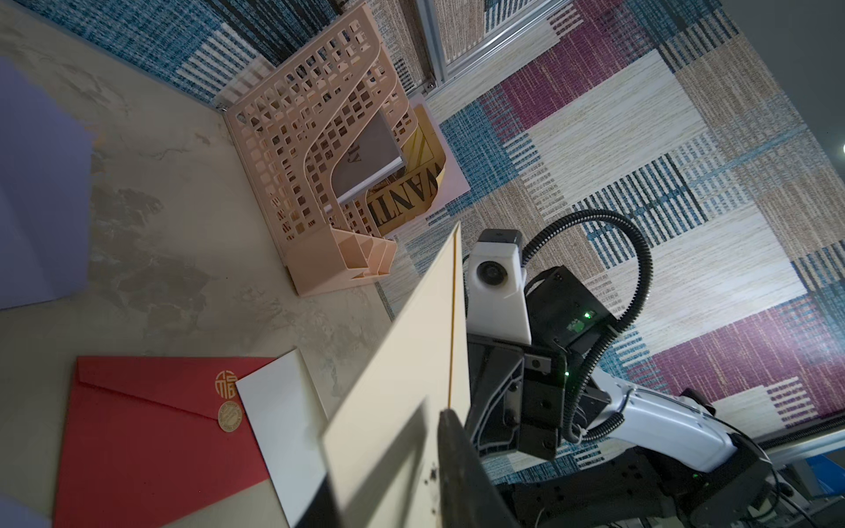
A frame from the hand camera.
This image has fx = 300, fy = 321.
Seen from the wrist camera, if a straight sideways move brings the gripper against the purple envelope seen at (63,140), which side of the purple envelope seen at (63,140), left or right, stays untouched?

Left

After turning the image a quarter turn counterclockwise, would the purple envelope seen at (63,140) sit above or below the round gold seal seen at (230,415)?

Below

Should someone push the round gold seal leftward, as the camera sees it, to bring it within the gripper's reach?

No

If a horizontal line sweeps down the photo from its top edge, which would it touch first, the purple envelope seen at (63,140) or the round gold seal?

The purple envelope

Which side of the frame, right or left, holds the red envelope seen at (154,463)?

Left

